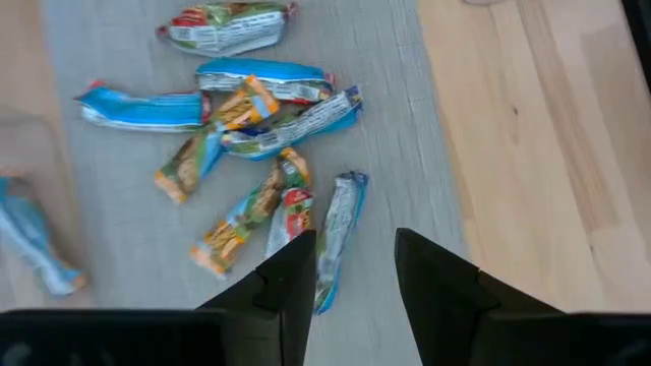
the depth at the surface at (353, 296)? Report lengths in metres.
~0.305 meters
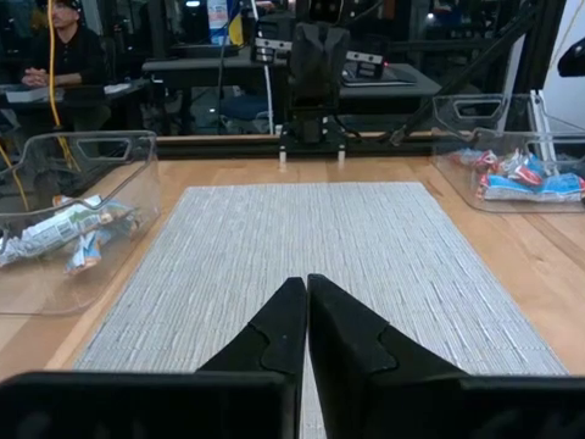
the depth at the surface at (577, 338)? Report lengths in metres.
~0.314 meters
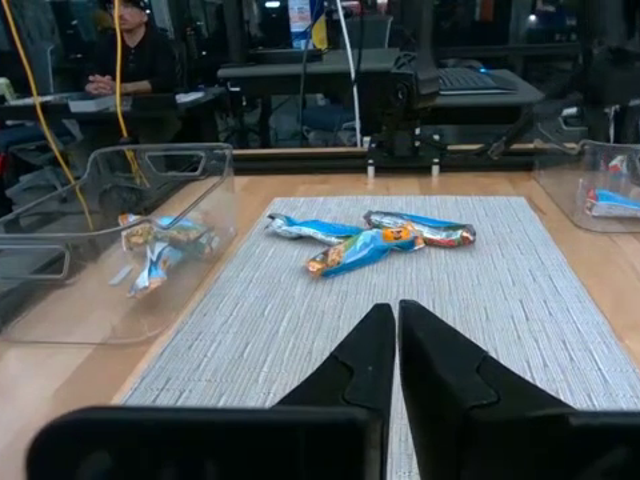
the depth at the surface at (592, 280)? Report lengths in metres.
~0.390 meters
